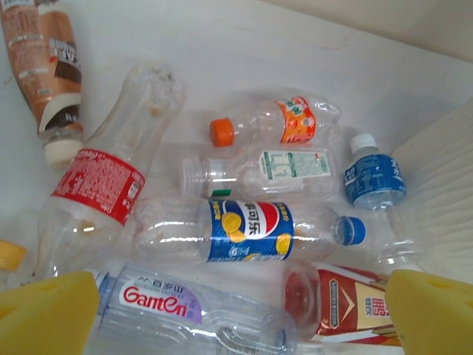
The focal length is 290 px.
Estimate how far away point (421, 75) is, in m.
0.524
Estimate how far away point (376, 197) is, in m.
0.322
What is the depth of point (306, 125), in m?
0.321
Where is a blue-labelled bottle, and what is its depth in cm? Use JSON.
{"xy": [375, 186], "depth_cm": 31.7}
